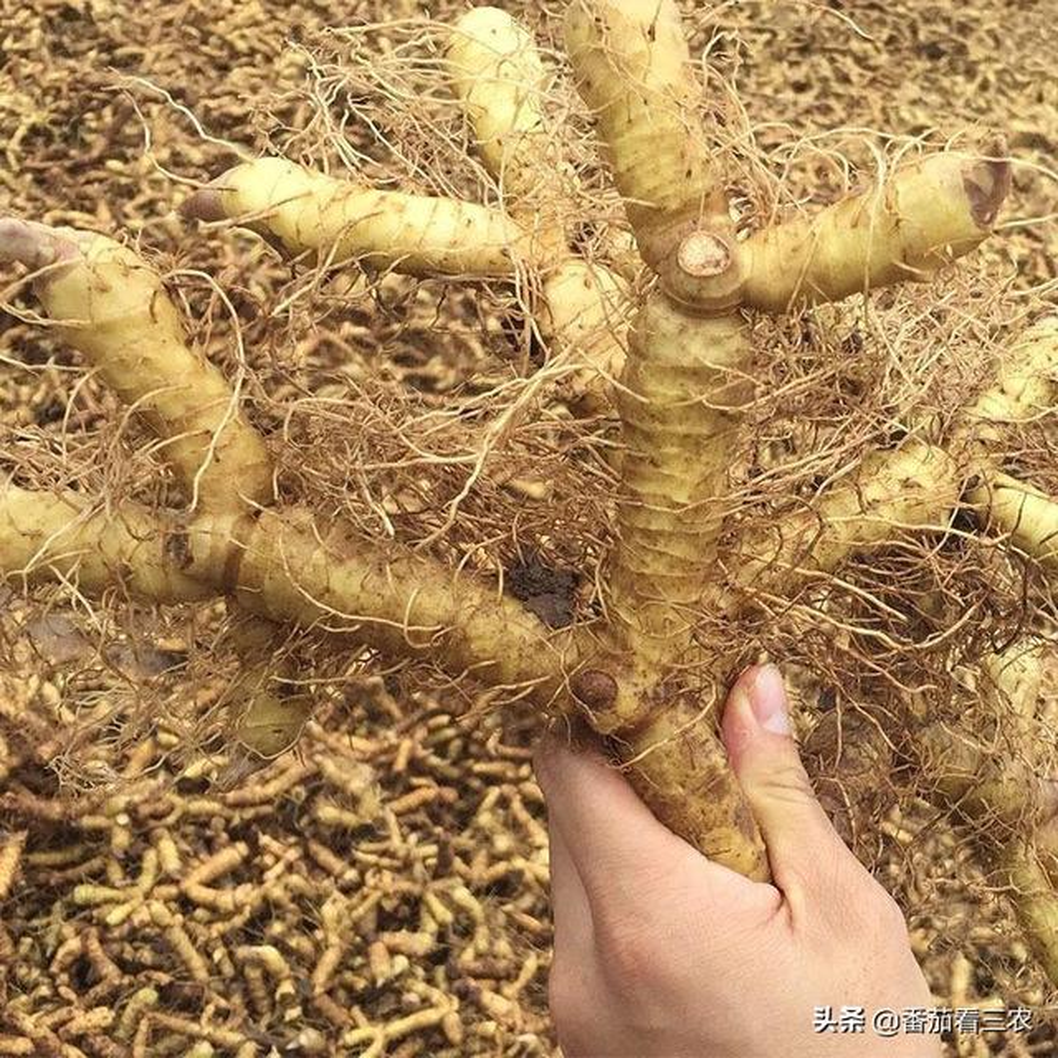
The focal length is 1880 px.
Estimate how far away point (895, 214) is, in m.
0.46
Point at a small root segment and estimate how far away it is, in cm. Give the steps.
Location: (361, 222)
Edge pixels: (192, 195), (526, 252)
Size in pixels = sqrt((526 - 192)^2 + (252 - 195)^2) = 339 px
Physical size: about 9.6 cm
Distance from the camera = focal length * physical size / size in pixels = 1880 * 9.6 / 339 = 53.2 cm
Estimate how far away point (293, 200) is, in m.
0.53
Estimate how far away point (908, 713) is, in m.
0.61
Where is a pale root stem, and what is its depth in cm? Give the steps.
Location: (673, 576)
Edge pixels: (668, 298), (673, 829)
Size in pixels = sqrt((673 - 668)^2 + (829 - 298)^2) = 531 px
Physical size: about 15.0 cm
Distance from the camera = focal length * physical size / size in pixels = 1880 * 15.0 / 531 = 53.1 cm
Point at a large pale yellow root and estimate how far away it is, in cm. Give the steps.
Location: (541, 195)
Edge pixels: (475, 10), (607, 407)
Size in pixels = sqrt((607 - 475)^2 + (407 - 10)^2) = 418 px
Physical size: about 12.6 cm
Distance from the camera = focal length * physical size / size in pixels = 1880 * 12.6 / 418 = 56.7 cm
